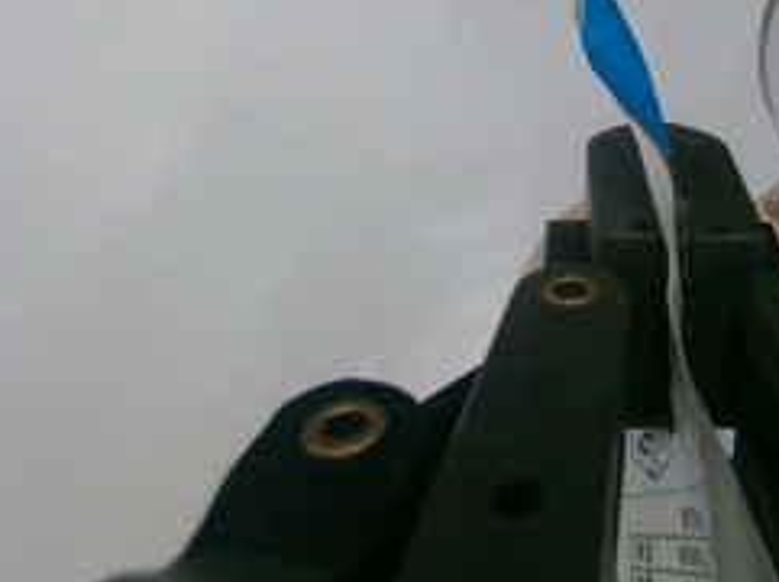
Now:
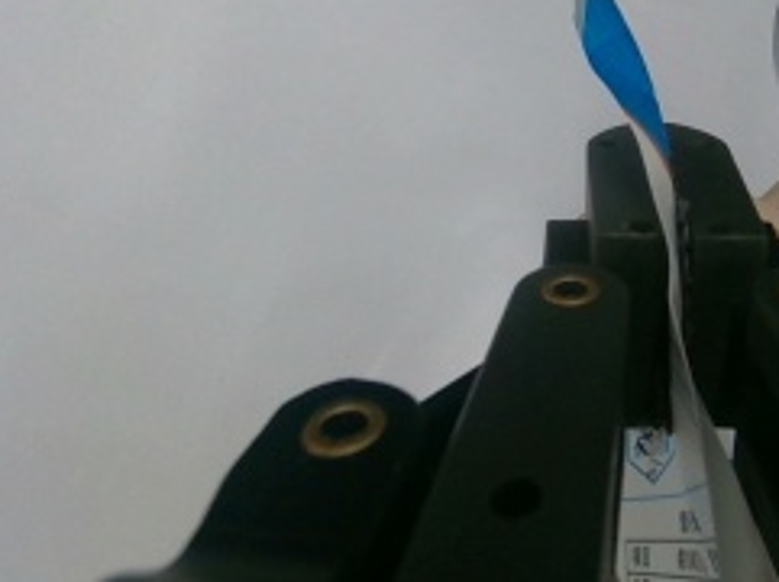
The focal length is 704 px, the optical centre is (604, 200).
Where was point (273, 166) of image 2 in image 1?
[282, 167]
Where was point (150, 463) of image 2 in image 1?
[139, 441]
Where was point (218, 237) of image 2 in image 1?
[224, 230]
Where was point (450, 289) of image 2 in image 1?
[444, 293]
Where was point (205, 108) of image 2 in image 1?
[222, 110]
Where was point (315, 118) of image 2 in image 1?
[325, 125]
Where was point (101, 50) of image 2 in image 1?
[129, 51]
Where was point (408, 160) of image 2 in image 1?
[412, 170]
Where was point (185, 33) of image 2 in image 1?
[209, 42]
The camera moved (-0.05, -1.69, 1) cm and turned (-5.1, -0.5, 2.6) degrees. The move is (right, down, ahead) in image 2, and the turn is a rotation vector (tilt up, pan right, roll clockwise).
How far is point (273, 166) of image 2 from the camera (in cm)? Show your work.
Same point in image 1: (282, 167)
Lens distortion: small
Corrected for the turn = (282, 167) rotated by (5.1, 0.5, -2.6) degrees = (285, 119)
Disparity in y = 119 - 166 = -47 px
Pixels from centre = 119 - 200 = -81 px
Depth = (focal length * move down - pixels from centre * move ahead) / disparity = (704 * (-1.69) - (-81) * 1) / (-47) = (-1189.76 - (-81)) / (-47) = -1108.76 / (-47) = 23.6 cm
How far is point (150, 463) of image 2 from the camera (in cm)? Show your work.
Same point in image 1: (139, 441)
Lens distortion: small
Corrected for the turn = (139, 441) rotated by (5.1, 0.5, -2.6) degrees = (170, 392)
Disparity in y = 392 - 463 = -71 px
Pixels from centre = 392 - 200 = 192 px
Depth = (focal length * move down - pixels from centre * move ahead) / disparity = (704 * (-1.69) - 192 * 1) / (-71) = (-1189.76 - 192) / (-71) = -1381.76 / (-71) = 19.5 cm
